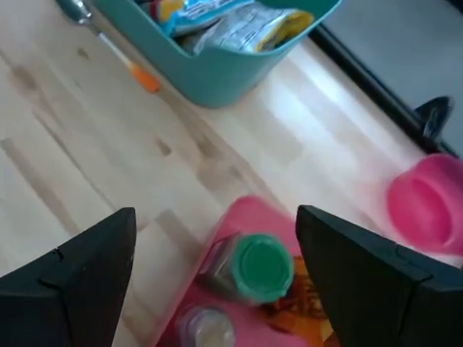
jaw tip to the green-lidded jar at pixel (x=246, y=270) distance (cm) ... 11
jaw tip to the pink tray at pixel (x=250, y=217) distance (cm) ... 22
